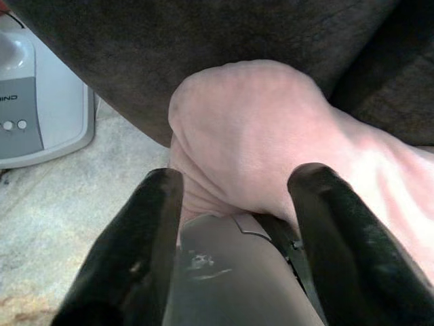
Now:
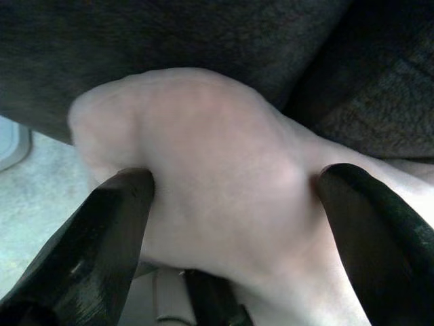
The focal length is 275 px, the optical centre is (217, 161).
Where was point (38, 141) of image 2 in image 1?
[100, 131]
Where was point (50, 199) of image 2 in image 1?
[106, 181]
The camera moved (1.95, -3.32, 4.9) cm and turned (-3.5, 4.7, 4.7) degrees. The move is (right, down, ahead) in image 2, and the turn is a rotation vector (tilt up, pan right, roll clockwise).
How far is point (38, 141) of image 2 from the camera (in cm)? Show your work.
Match in image 1: (100, 131)
Lens distortion: small
Corrected for the turn = (100, 131) rotated by (3.5, -4.7, -4.7) degrees = (68, 123)
Shift in x = 68 - 38 = 30 px
Pixels from centre = 68 - 217 = -149 px
Depth = (focal length · move right - pixels from centre · move ahead) / shift = (275 · 1.95 - (-149) · 4.9) / 30 = (536.25 - (-730.1)) / 30 = 1266.35 / 30 = 42.2 cm
